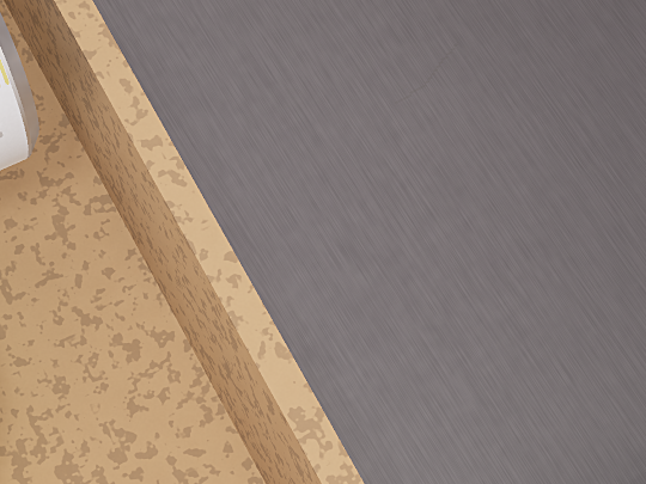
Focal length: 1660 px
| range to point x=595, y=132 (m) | 0.522 |
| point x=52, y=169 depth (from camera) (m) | 0.498 |
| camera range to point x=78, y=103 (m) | 0.475 |
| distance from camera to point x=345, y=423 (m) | 0.480 |
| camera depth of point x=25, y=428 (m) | 0.468 |
